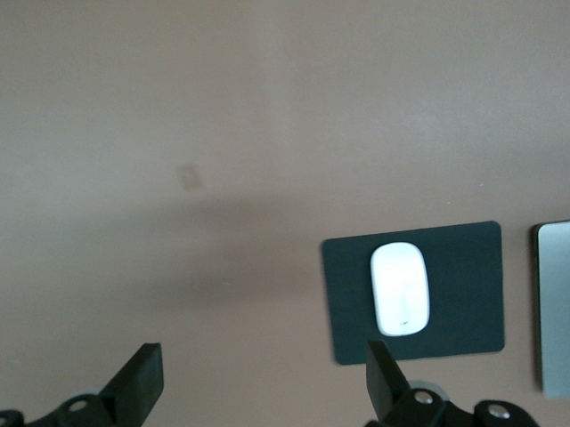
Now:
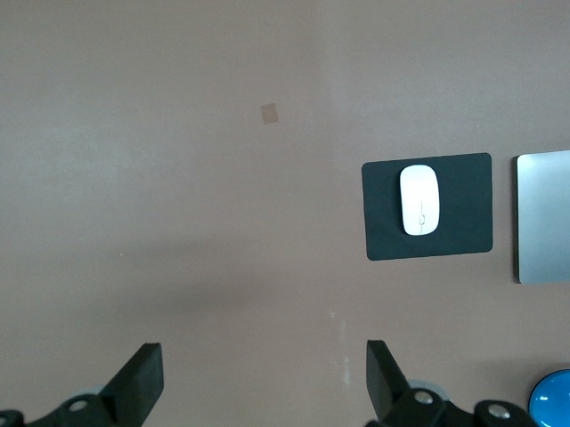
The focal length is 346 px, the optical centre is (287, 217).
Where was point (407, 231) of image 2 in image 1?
[386, 331]
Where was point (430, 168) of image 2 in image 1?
[414, 246]
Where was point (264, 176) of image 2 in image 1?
[189, 261]
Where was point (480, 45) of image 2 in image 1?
[481, 73]
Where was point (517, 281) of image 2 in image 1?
[541, 388]
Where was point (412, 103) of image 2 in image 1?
[387, 157]
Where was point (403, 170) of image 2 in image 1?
[377, 250]
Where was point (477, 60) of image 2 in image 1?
[478, 94]
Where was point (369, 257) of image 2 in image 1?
[337, 361]
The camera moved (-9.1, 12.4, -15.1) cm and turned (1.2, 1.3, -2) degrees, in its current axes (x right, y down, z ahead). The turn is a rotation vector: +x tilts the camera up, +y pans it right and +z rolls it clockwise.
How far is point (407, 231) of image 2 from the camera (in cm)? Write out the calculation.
Match in image 1: (386, 331)
Lens distortion: small
With the camera's turn undone = (386, 331) rotated by (-1.2, -1.3, 2) degrees = (374, 342)
Disparity in y = 342 - 231 = 111 px
Pixels from centre = 342 - 217 = 125 px
Depth = (focal length · move down - pixels from centre · move ahead) / disparity = (346 · 12.4 - 125 · (-15.1)) / 111 = (4290.4 - (-1887.5)) / 111 = 6177.9 / 111 = 55.7 cm
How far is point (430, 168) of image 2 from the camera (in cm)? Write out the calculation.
Match in image 1: (414, 246)
Lens distortion: small
With the camera's turn undone = (414, 246) rotated by (-1.2, -1.3, 2) degrees = (404, 257)
Disparity in y = 257 - 168 = 89 px
Pixels from centre = 257 - 217 = 40 px
Depth = (focal length · move down - pixels from centre · move ahead) / disparity = (346 · 12.4 - 40 · (-15.1)) / 89 = (4290.4 - (-604)) / 89 = 4894.4 / 89 = 55.0 cm
